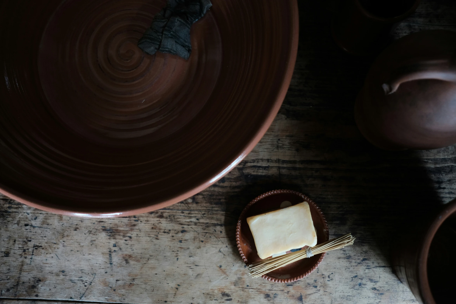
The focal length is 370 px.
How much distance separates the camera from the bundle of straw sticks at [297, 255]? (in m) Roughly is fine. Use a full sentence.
The estimated depth of the bundle of straw sticks at [297, 255] from the camera is 0.51 m.

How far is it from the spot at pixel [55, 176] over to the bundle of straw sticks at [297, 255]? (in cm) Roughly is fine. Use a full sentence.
In the real scene, the spot at pixel [55, 176] and the bundle of straw sticks at [297, 255] are separated by 34 cm, point to point.

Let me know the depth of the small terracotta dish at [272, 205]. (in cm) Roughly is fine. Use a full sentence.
The camera sees the small terracotta dish at [272, 205] at a depth of 54 cm.

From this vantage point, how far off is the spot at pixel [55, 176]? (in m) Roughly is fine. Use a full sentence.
Relative to the camera, the spot at pixel [55, 176] sits at a depth of 0.47 m.

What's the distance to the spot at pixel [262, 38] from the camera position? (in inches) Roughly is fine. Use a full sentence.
The range from the camera to the spot at pixel [262, 38] is 19 in.

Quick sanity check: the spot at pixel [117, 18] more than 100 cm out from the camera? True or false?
false

